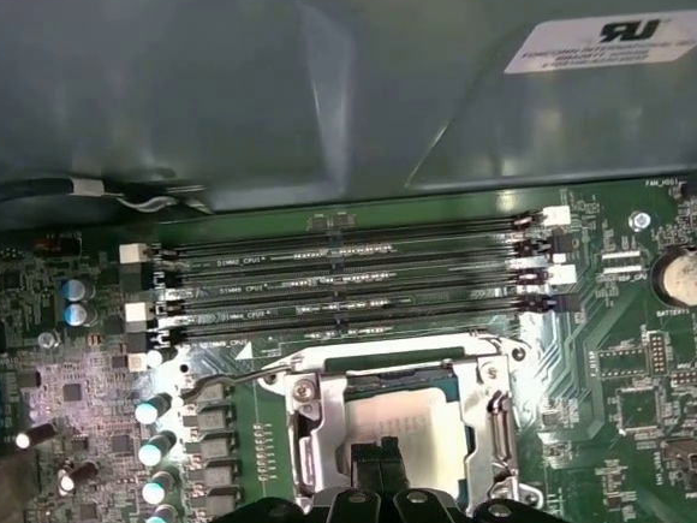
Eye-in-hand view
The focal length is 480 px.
Looking at this photo, would you say the spot at [335, 152] is nearer to the camera than the silvery cover at [495, 429]?
A: No
B: Yes
Answer: B
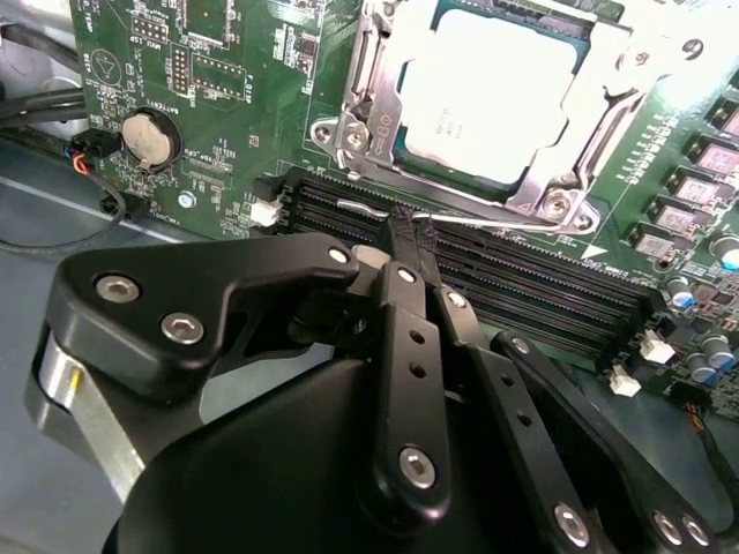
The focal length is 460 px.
Looking at this photo, would you say the silvery cpu cover at [612, 110] is nearer to the camera than the green motherboard at [221, 69]?
A: No
B: Yes
Answer: B
